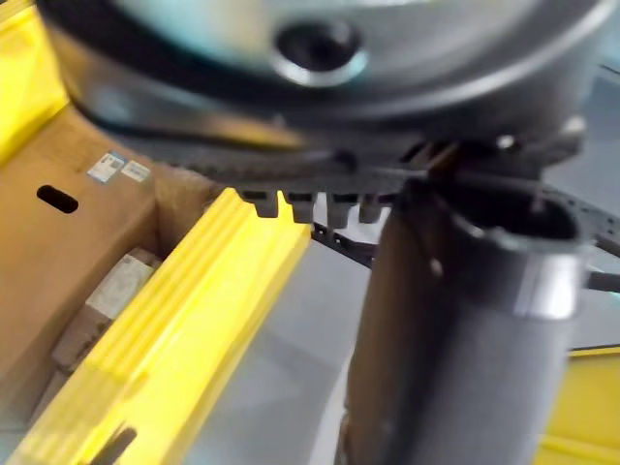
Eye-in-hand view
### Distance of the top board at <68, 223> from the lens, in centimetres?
Measured from the camera, the top board at <68, 223> is 45.7 cm away.

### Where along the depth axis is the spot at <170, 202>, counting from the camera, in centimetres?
The range from the camera to the spot at <170, 202> is 50.0 cm.

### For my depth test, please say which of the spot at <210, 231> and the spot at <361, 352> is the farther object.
Checking the spot at <210, 231> against the spot at <361, 352>, the farther from the camera turns out to be the spot at <210, 231>.

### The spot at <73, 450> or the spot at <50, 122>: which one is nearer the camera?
Between the spot at <73, 450> and the spot at <50, 122>, the one more in the foreground is the spot at <73, 450>.

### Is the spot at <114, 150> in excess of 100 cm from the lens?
nope

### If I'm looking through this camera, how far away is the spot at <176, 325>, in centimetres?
Relative to the camera, the spot at <176, 325> sits at a depth of 26.5 cm.

